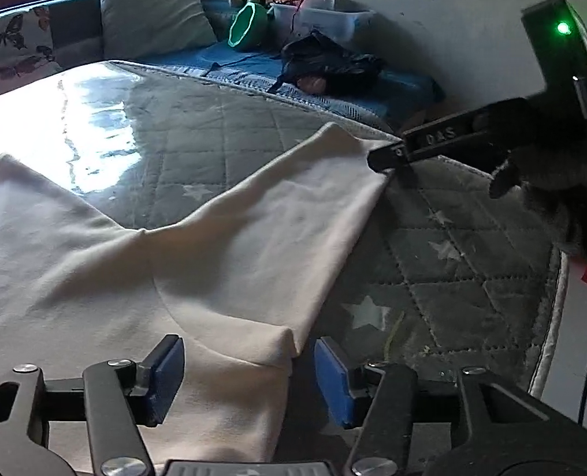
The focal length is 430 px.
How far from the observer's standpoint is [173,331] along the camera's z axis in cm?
19.3

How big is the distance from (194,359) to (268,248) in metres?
0.098

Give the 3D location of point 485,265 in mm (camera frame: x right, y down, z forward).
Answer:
(130, 18, 270)

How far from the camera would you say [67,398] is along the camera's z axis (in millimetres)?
83

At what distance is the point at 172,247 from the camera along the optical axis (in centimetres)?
23.3

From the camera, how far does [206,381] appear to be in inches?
6.65

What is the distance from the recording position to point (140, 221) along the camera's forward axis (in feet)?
0.911

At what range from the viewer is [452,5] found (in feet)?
5.355

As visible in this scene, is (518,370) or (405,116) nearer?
(518,370)

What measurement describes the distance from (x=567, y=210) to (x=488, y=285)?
73 mm

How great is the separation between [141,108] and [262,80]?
3.932ft

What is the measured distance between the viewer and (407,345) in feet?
0.693

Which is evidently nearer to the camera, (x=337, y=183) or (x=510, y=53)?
(x=337, y=183)

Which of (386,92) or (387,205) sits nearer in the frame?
(387,205)

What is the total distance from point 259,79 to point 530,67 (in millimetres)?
1179

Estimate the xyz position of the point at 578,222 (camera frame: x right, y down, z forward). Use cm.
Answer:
(18.6, -1.0, 23.4)

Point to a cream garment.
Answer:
(45, 274)

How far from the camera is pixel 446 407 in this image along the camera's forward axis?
9.1cm
